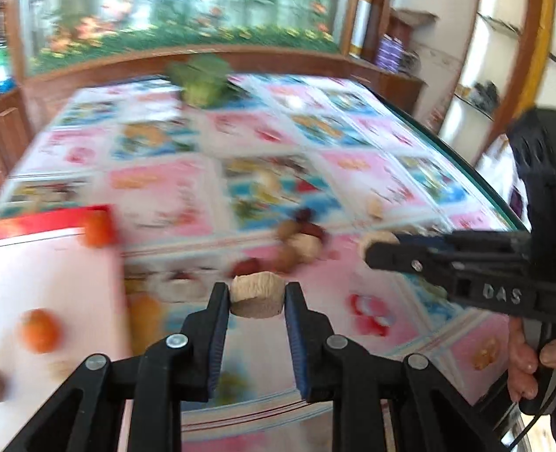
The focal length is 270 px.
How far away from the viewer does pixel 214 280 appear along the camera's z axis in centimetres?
21.2

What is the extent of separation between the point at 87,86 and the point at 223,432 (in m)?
1.416

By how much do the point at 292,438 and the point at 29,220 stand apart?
0.940 feet

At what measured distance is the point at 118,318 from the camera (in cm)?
16.6

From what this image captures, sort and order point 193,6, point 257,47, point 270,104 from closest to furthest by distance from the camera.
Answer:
point 270,104 → point 193,6 → point 257,47

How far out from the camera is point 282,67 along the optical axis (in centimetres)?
125.4

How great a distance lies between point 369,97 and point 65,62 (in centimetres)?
134.1

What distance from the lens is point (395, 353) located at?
185 millimetres

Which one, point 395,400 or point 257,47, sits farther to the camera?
point 257,47

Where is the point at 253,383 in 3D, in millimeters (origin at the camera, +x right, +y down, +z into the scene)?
(-14, 106, 158)

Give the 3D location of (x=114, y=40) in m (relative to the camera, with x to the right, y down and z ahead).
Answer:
(-0.750, -0.886, 0.867)

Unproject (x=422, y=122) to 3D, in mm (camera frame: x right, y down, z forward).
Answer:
(943, -657, 1462)

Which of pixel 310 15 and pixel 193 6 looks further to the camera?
pixel 310 15

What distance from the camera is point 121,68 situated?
0.936m

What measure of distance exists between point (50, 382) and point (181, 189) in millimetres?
234

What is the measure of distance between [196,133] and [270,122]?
0.131 meters

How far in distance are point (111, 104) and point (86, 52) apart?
0.890 metres

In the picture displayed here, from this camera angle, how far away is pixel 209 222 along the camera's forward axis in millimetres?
257

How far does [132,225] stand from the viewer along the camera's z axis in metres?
0.237

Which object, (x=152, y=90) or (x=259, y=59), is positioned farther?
(x=259, y=59)

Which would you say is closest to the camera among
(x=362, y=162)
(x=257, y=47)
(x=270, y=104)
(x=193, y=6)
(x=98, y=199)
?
(x=98, y=199)

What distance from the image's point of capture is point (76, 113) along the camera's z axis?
391mm

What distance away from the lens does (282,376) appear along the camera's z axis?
0.165 metres
